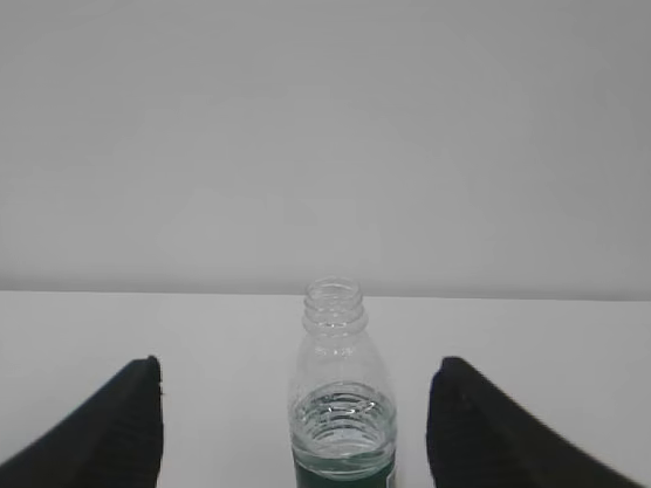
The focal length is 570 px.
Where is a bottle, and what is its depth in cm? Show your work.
Location: (342, 403)
Opposite edges: (289, 420), (396, 418)
Span in the image = √((396 − 289)² + (420 − 418)²) = 107 px
Physical span ≈ 5.6 cm
Distance = focal length × physical span / span in the image = 570 × 5.6 / 107 = 29.8 cm
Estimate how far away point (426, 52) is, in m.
0.48
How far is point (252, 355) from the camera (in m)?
0.52
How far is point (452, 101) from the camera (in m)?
0.50
